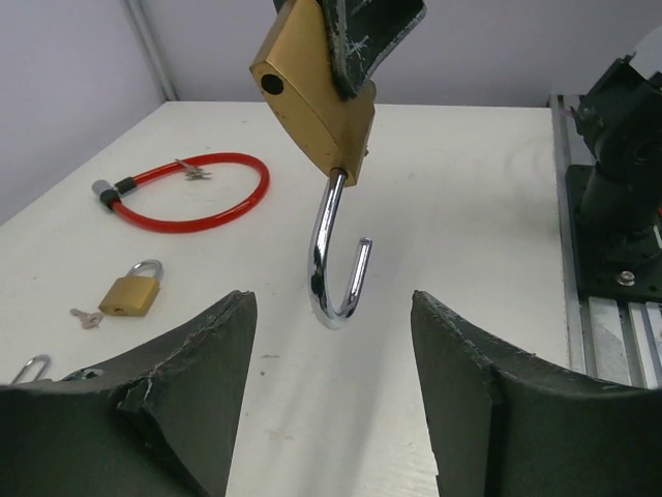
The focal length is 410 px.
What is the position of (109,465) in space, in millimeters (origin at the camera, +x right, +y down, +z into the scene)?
(-34, 32, 61)

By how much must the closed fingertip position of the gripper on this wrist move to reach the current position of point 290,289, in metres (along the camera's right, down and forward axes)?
(-0.041, 0.018, 0.252)

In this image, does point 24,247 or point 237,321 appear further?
point 24,247

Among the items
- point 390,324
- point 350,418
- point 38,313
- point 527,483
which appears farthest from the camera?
point 38,313

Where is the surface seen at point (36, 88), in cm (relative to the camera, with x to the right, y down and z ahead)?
(-44.6, -24.8, 60.7)

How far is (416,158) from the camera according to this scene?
540 mm

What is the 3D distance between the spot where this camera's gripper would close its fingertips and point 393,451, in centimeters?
18.1

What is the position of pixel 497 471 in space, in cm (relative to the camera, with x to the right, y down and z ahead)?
(3.0, 3.9, 7.2)

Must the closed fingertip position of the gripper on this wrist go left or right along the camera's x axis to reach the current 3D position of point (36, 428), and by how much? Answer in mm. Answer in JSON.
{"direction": "left", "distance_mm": 35}

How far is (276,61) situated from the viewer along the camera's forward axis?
142 mm

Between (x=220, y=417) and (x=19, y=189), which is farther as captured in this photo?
(x=19, y=189)

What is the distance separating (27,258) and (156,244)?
170 millimetres

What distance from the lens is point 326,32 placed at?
16.5cm

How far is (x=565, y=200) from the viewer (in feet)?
1.455

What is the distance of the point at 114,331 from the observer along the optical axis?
39.2cm

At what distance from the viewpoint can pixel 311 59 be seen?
0.512ft

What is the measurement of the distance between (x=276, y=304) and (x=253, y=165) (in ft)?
0.857

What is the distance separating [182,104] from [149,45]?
12.8cm

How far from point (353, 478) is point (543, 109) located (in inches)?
22.42

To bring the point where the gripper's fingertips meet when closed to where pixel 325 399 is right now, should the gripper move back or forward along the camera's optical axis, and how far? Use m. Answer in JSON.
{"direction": "forward", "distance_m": 0.164}

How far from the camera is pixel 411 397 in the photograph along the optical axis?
1.004 ft

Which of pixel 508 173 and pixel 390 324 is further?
pixel 508 173

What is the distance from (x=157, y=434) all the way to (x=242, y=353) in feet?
0.205

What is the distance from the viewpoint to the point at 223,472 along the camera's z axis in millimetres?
115

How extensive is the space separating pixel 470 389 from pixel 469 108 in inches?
24.56

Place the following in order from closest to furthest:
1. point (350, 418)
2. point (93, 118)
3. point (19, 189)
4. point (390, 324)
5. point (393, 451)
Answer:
point (393, 451)
point (350, 418)
point (390, 324)
point (19, 189)
point (93, 118)

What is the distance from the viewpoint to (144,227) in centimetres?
50.6
